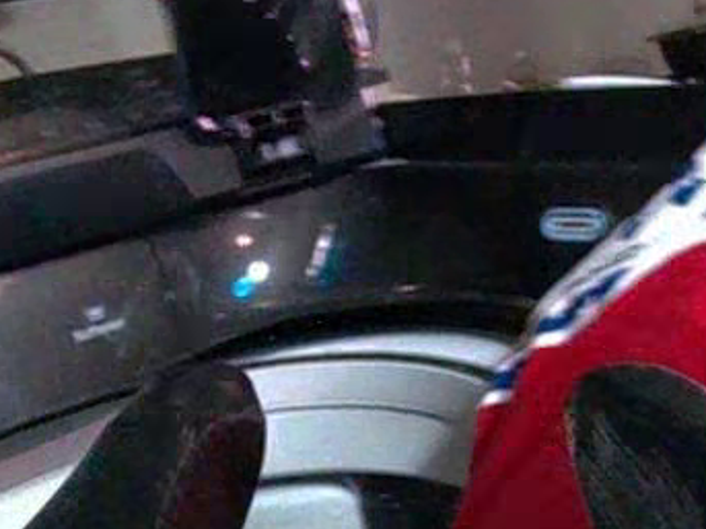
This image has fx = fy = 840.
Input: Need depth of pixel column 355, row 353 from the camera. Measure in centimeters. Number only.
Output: 50.6
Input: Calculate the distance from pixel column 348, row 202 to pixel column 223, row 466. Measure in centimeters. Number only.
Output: 48.7
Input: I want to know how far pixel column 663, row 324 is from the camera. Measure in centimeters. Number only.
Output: 23.1
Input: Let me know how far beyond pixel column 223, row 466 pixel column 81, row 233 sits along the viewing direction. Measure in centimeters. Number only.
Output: 39.1
